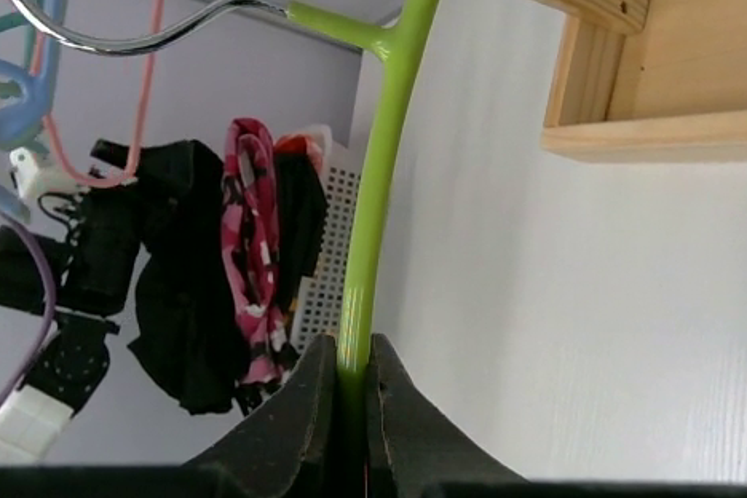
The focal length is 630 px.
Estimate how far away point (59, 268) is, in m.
0.553
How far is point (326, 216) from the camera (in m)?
0.727
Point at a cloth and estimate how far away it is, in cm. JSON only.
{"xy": [249, 230], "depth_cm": 67.1}
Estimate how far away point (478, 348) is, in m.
0.578
